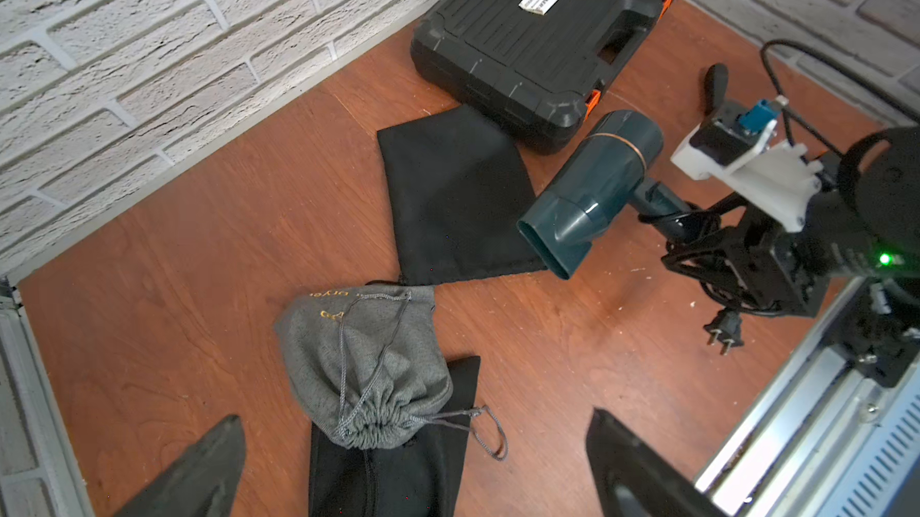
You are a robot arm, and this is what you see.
**Quick check: fingertips to the bulging grey drawstring pouch at (x=360, y=362), along the approach axis, how far? Measure in cm.**
14.3 cm

**To grab the dark teal hair dryer, do I steer left or right?**
Right

**Find the left/right offset of the bulging black pouch at (x=387, y=480) relative to the tips of the gripper. Measure in cm.**
2.9 cm to the left

**Determine the left-right offset of the bulging grey drawstring pouch at (x=360, y=362) from the fingertips. Measure in cm.**
4.7 cm to the left

**Verify: TCP axis passes within 5 cm of the flat black pouch at (x=451, y=196). Reply YES or NO.**
NO

**So is the plug left of the fingers, or right of them?**
Right

